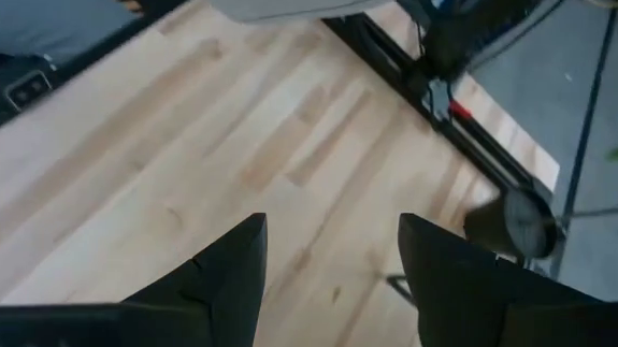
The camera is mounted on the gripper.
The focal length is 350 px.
How far off is pixel (x=230, y=129) from whoever took this picture?
Answer:
50.2 centimeters
I need to know which is nearer the camera, pixel (x=252, y=0) or pixel (x=68, y=103).
Answer:
pixel (x=252, y=0)
Of pixel (x=363, y=170) and pixel (x=84, y=38), which has the smaller depth?
Answer:
pixel (x=363, y=170)
Assess if pixel (x=522, y=227) is at a larger distance from the camera than pixel (x=605, y=23). Answer yes or no.
Answer:
no
